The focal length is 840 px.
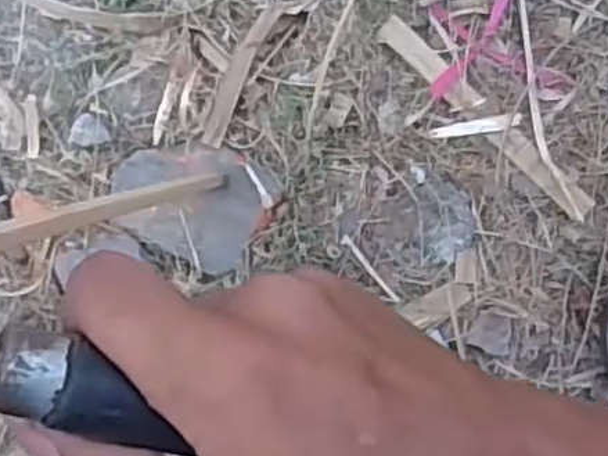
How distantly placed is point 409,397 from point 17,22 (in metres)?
0.44

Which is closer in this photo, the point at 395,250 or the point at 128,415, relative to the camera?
the point at 128,415

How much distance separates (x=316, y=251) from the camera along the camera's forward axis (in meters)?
0.52

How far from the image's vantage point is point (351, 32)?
516 mm

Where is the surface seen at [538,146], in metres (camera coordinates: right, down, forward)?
(0.143, -0.050, 0.497)

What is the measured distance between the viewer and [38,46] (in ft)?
1.81

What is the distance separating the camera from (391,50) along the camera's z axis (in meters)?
0.52

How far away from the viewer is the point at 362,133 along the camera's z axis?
51.8 centimetres

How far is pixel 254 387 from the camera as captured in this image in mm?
192

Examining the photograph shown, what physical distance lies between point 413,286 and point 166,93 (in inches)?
7.68

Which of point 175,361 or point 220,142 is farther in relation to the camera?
point 220,142

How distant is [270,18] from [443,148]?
131 mm

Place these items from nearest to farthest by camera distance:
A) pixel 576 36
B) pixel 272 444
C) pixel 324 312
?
pixel 272 444 < pixel 324 312 < pixel 576 36

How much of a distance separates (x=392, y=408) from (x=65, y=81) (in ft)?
1.32

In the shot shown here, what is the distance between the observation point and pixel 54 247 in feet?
1.80

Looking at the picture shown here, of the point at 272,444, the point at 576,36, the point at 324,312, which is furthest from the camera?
the point at 576,36

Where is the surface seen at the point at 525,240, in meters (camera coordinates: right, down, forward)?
(0.137, 0.008, 0.504)

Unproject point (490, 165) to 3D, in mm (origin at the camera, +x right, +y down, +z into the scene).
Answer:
(115, -38, 504)

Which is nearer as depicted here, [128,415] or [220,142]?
[128,415]

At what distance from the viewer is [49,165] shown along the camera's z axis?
0.55m

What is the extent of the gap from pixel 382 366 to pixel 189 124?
340mm

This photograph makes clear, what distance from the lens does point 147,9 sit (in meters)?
0.53

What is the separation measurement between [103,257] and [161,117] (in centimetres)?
33.3
